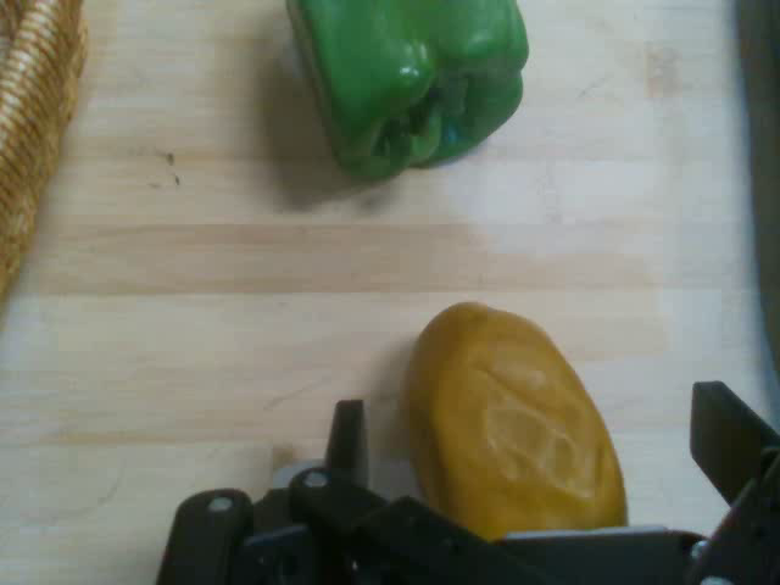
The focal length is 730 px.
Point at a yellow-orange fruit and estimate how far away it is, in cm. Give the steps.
Position in the image: (516, 423)
Opposite edges: (407, 428), (597, 408)
Size in pixels = √((597 − 407)² + (428 − 408)²) = 191 px
Actual size ≈ 5.0 cm
Depth = focal length × actual size / size in pixels = 730 × 5.0 / 191 = 19.1 cm
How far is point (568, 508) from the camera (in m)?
0.172
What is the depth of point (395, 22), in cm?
20.5
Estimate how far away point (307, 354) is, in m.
0.244
